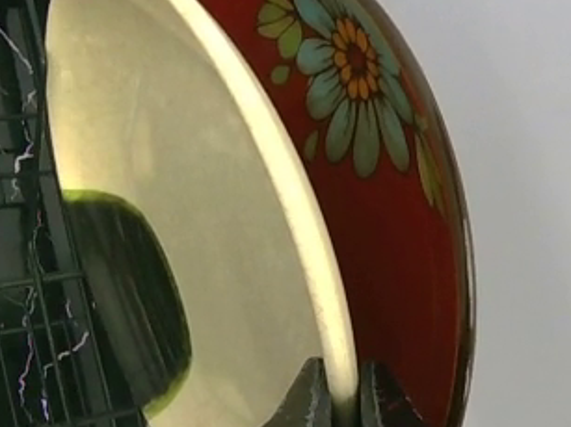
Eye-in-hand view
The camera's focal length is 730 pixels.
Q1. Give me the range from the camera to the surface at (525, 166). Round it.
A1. 17 inches

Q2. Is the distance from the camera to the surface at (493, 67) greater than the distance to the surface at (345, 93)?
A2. Yes

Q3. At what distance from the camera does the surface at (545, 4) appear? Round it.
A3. 16 inches

